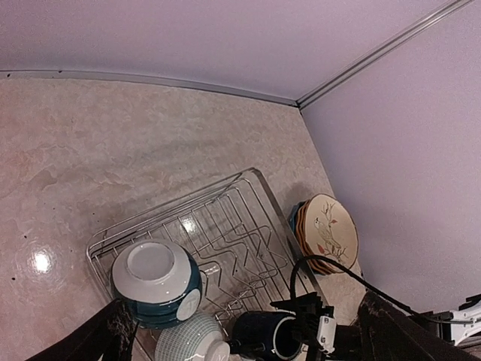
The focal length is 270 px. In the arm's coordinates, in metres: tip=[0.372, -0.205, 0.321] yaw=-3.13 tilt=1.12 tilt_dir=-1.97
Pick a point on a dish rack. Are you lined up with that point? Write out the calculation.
Dish rack: at (229, 223)
Going straight down, the gripper lands at: (101, 307)
Error right in the image ≈ 0.219 m
Error up in the image ≈ 0.177 m
Image right, in the arm's axes = (cos(yaw), sin(yaw)) = (cos(-3.13), sin(-3.13)) = (-1.000, -0.012)
Image up, in the arm's axes = (-sin(yaw), cos(yaw)) = (0.012, -1.000)
Move = error right * image right + error up * image up = 0.219 * (-1.000, -0.012) + 0.177 * (0.012, -1.000) = (-0.217, -0.180) m
New position = tip + move = (0.372, -0.205) + (-0.217, -0.180) = (0.155, -0.385) m
Length of the move = sqrt((-0.217)^2 + (-0.180)^2) = 0.282 m
Lined up (within 0.02 m)? 0.282 >= 0.02, so no
